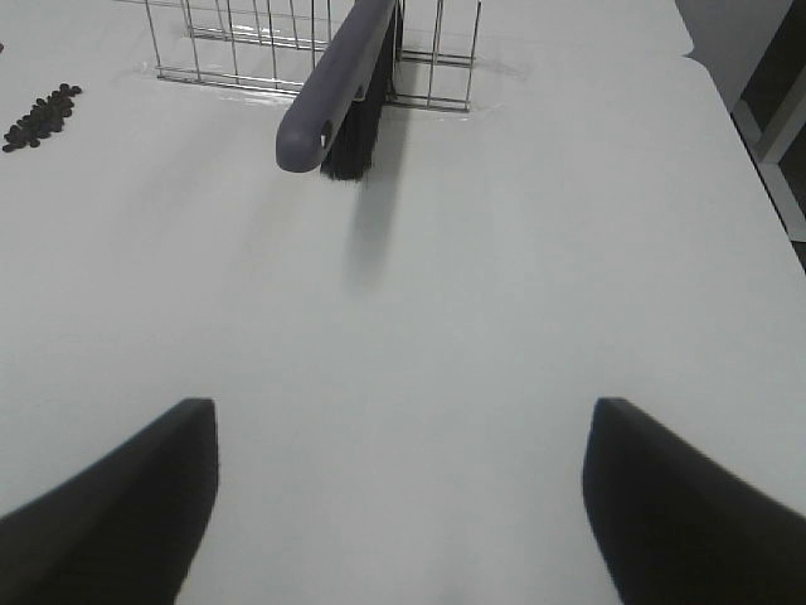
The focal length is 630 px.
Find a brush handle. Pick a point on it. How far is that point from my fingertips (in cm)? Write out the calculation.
Where the fingertips would meet: pixel (404, 444), depth ≈ 12.0 cm
Brush handle: pixel (340, 78), depth ≈ 40.4 cm
Ahead = object depth - fingertip depth = 40.4 - 12.0 = 28.4 cm
Right of the fingertips ≈ -4.0 cm
Down from the fingertips ≈ -16.0 cm
Total distance = √(ahead² + right² + down²) = √(28.4² + (-4.0)² + (-16.0)²) = 32.8 cm
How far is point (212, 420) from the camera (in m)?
0.115
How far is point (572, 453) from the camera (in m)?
0.375
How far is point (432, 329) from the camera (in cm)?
42.8
